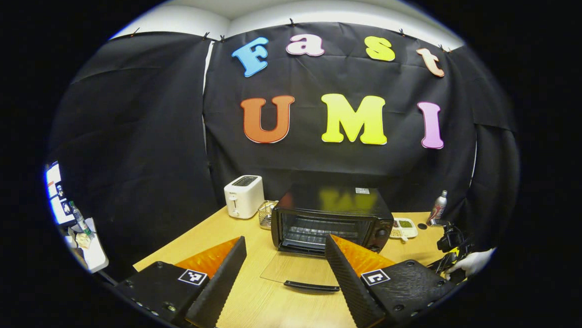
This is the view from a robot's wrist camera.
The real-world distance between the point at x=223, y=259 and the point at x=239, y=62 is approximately 43.3 inches.
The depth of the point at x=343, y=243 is 4.7 inches.
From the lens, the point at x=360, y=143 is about 28.2 inches away.
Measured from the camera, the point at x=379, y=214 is 13.0 inches away.
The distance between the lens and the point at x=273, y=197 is 33.5 inches.
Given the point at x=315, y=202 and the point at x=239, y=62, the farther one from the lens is the point at x=239, y=62.
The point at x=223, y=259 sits 3.5 inches from the camera.
